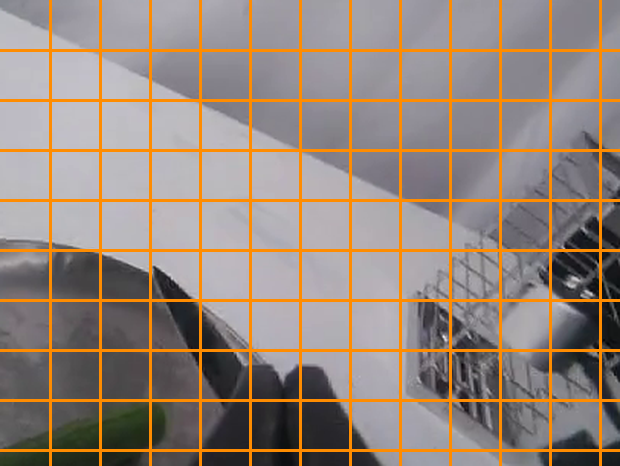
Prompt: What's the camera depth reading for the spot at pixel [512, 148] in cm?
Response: 102 cm

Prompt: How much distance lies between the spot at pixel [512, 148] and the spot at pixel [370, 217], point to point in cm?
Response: 30 cm

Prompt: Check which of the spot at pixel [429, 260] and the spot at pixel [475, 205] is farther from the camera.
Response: the spot at pixel [475, 205]

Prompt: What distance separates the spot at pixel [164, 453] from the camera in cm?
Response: 37 cm

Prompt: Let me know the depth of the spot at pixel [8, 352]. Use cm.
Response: 36 cm

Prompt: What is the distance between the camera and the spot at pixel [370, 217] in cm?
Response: 83 cm

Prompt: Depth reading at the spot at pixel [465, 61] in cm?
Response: 91 cm

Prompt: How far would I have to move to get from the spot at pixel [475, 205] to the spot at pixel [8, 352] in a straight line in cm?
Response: 81 cm

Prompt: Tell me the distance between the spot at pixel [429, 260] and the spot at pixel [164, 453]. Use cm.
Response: 52 cm

